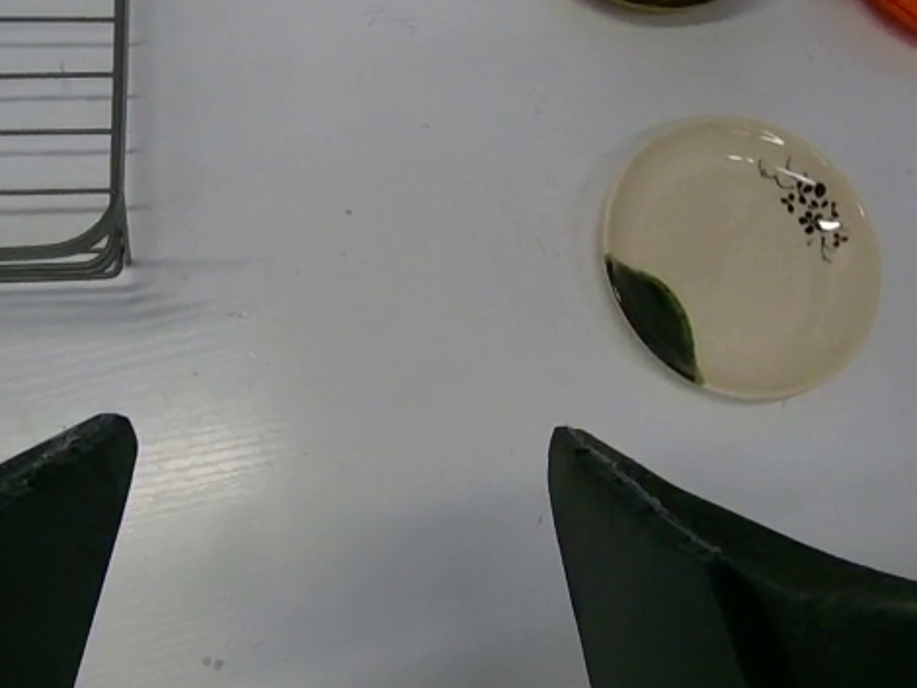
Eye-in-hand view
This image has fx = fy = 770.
To fit around the beige plate, the fingers should spread fifteen centimetres.
